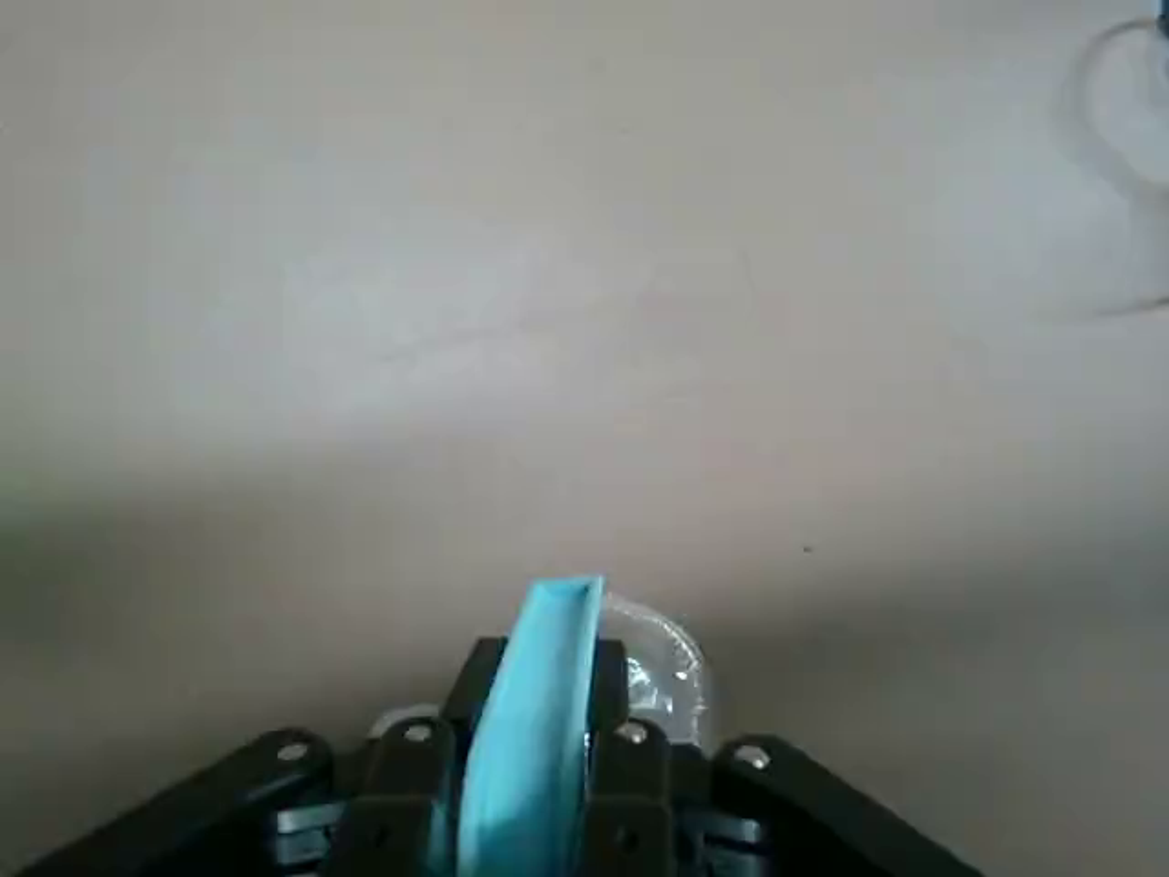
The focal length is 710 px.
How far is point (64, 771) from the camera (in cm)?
47.1
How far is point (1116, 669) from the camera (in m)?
0.43
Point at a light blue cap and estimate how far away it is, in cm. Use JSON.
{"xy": [541, 724], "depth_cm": 11.6}
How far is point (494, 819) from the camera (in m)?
0.10
